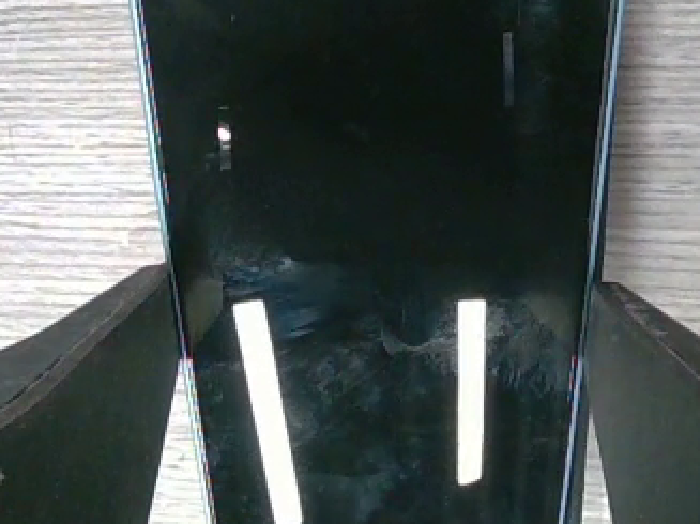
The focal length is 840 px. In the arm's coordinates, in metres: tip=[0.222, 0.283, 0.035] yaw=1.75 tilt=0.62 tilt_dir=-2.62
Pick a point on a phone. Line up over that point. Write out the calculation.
Phone: pixel (377, 39)
Spot straight below the gripper: (381, 305)
Offset right in the picture: about 0.001 m
Offset up in the picture: about 0.047 m
Picture right, in the arm's axes = (cos(yaw), sin(yaw)) = (cos(1.75), sin(1.75)) = (-0.178, 0.984)
Picture up, in the arm's axes = (-sin(yaw), cos(yaw)) = (-0.984, -0.178)
Move = offset right * picture right + offset up * picture up = 0.001 * (-0.178, 0.984) + 0.047 * (-0.984, -0.178) = (-0.046, -0.007) m
Target = tip + move = (0.222, 0.283) + (-0.046, -0.007) = (0.176, 0.276) m
Length of the move = sqrt((-0.046)^2 + (-0.007)^2) = 0.047 m
Lined up already (within 0.02 m)? 0.047 >= 0.02, so no
